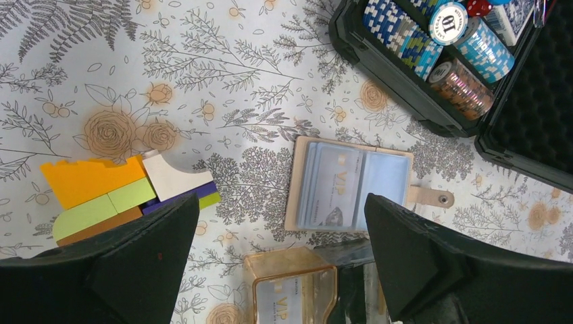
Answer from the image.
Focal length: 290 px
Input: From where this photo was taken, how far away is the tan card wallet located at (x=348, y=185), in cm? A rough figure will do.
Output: About 34 centimetres.
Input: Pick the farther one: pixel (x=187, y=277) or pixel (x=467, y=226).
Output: Pixel (x=467, y=226).
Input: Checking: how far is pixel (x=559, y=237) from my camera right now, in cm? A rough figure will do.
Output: About 49 centimetres.
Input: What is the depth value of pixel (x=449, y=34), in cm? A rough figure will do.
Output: About 29 centimetres.
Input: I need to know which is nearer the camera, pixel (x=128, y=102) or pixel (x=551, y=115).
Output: Pixel (x=128, y=102).
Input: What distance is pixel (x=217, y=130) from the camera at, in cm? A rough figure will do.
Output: About 29 centimetres.
